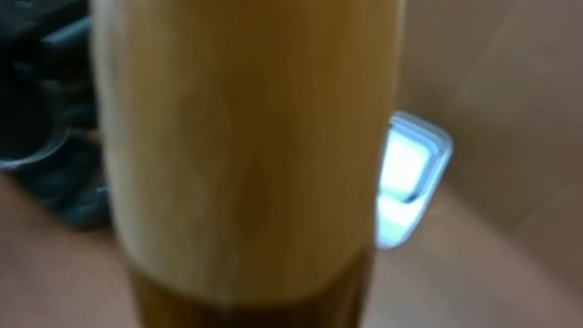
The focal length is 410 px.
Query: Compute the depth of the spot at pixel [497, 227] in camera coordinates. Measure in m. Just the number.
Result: 0.501
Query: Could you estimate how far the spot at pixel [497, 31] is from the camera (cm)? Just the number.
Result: 36.3
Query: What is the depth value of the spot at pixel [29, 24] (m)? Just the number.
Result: 0.264
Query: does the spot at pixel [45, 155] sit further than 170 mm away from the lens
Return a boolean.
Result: true
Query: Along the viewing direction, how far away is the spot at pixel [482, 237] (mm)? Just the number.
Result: 495
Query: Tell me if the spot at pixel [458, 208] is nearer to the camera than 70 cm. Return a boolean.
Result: true
